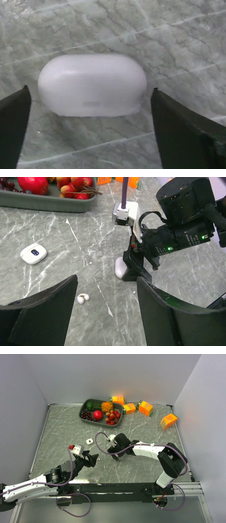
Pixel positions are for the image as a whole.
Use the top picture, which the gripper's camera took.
max dimension of the white charging case near (92, 80): 6.8 cm
width (the white charging case near (92, 80)): 3.9 cm
